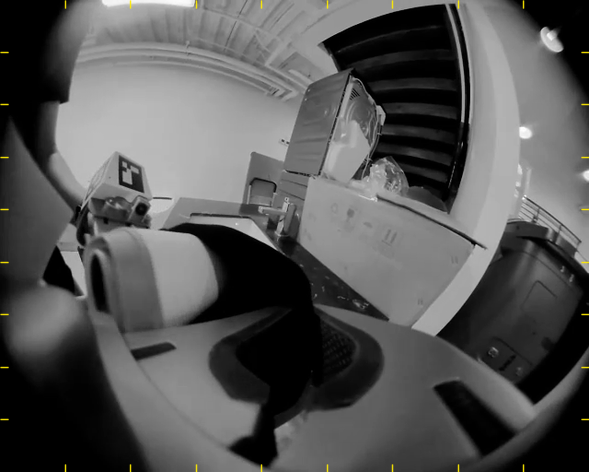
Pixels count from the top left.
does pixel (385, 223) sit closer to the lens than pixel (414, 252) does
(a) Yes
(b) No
b

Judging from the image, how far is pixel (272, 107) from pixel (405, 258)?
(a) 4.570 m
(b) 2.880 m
b

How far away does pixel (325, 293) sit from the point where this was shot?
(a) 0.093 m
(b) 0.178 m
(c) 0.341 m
c

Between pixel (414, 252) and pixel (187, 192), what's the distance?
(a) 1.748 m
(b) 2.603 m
b

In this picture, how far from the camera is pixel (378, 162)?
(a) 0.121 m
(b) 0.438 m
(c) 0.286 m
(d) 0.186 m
b

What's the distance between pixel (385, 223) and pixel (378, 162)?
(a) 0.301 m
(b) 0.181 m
a

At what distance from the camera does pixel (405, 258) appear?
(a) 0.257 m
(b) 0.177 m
a

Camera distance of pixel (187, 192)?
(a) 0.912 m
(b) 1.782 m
b

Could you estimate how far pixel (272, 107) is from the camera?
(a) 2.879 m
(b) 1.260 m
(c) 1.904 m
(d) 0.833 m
c

